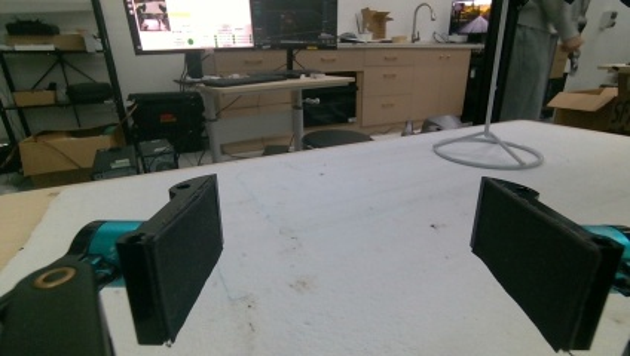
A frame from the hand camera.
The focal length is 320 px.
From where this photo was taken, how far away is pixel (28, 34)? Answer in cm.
225.8
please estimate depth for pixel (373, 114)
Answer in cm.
299.8
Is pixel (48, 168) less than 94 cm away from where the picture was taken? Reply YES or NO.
NO.
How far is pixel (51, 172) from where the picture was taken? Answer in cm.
200.9
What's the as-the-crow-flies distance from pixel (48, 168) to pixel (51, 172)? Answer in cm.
3.2
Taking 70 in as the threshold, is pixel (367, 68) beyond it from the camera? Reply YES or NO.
YES.
